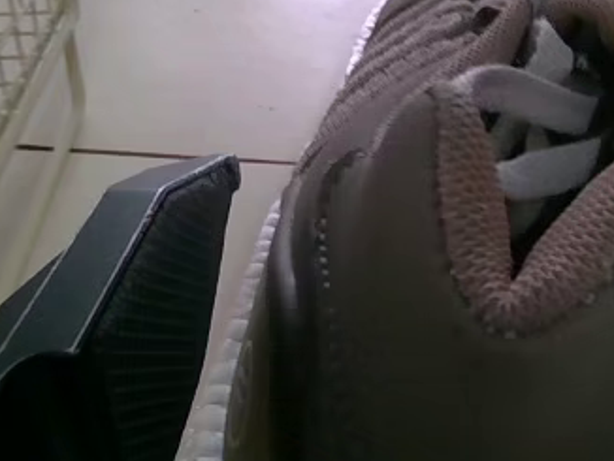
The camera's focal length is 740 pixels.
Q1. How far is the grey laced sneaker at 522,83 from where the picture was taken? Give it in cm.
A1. I'd estimate 8.9 cm.

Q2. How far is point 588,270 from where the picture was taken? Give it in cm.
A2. I'd estimate 6.9 cm.

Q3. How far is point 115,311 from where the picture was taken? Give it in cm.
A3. I'd estimate 6.7 cm.

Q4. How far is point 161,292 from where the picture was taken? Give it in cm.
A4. I'd estimate 7.5 cm.

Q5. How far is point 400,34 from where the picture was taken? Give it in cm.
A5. I'd estimate 12.0 cm.

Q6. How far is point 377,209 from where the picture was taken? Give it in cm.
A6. I'd estimate 7.8 cm.

